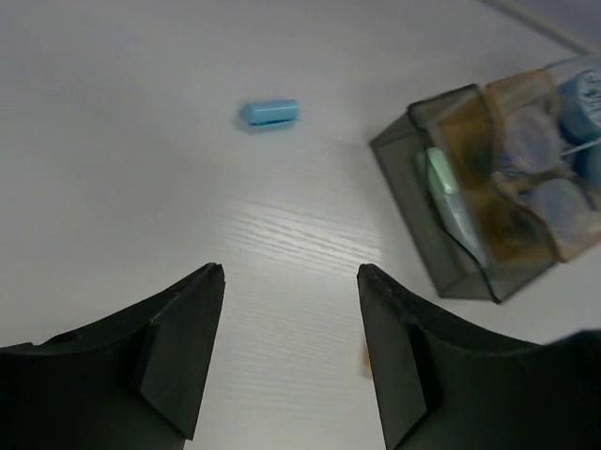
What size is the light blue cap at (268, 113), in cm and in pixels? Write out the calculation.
True size ≈ 4.5 cm
Edge pixels: (241, 116), (298, 111)
Size in pixels = √((298 − 241)² + (116 − 111)²) = 57 px
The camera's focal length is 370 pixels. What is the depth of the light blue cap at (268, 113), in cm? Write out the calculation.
Depth = focal length × true size / size in pixels = 370 × 4.5 / 57 = 29.2 cm
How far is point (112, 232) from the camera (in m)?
0.242
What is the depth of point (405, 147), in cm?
28.4
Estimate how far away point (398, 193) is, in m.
0.316
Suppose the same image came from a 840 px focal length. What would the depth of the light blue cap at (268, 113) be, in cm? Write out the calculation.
Depth = focal length × true size / size in pixels = 840 × 4.5 / 57 = 66.3 cm
